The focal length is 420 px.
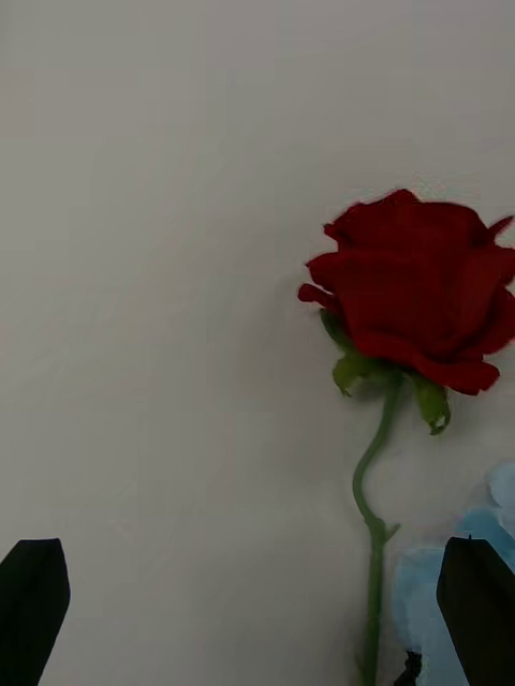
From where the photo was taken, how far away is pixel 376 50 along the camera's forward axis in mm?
224

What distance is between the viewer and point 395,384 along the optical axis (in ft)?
0.67

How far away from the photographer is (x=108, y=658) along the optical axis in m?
0.19

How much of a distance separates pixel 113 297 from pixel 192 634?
0.17 m

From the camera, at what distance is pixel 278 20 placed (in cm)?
22.9

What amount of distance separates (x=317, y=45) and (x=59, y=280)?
0.19 m

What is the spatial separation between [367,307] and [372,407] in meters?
0.06

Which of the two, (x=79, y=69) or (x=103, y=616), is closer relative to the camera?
(x=103, y=616)

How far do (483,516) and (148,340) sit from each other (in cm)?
17.9

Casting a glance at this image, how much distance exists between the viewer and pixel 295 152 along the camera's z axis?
219 mm

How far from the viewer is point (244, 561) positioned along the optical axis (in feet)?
0.64

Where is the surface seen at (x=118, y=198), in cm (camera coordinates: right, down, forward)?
(-7.2, -7.6, 22.0)

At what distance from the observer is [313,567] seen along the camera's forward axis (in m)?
0.19

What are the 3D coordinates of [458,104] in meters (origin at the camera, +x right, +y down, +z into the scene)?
(0.107, -0.126, 0.218)

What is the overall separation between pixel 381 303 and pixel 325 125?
0.395 ft

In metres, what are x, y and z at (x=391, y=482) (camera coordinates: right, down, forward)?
(0.064, 0.066, 0.197)

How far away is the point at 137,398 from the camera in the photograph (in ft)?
0.68

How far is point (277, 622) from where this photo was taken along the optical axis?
0.19 m

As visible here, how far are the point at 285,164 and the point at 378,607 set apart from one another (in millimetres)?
220

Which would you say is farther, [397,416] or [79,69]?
[79,69]
